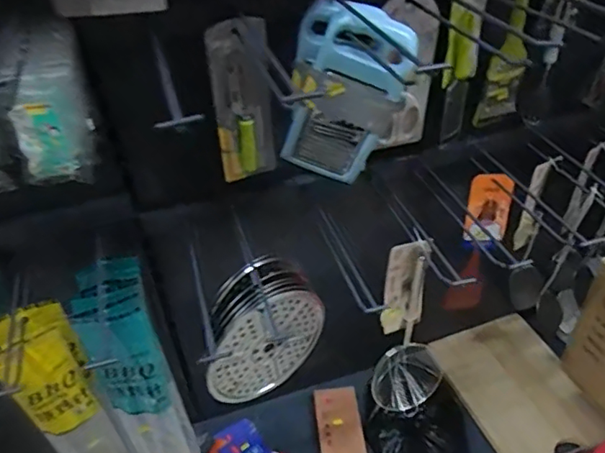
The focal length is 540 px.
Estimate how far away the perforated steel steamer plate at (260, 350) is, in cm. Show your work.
Opposite edges: (205, 381), (324, 314)
True size ≈ 21.4 cm
Apparent size = √((324 - 205)² + (381 - 314)²) = 137 px
Depth = focal length × true size / apparent size = 540 × 21.4 / 137 = 84.4 cm
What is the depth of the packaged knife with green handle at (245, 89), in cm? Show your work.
Opposite edges: (232, 18), (250, 176)
True size ≈ 24.7 cm
Apparent size = √((250 - 232)² + (176 - 18)²) = 159 px
Depth = focal length × true size / apparent size = 540 × 24.7 / 159 = 83.9 cm
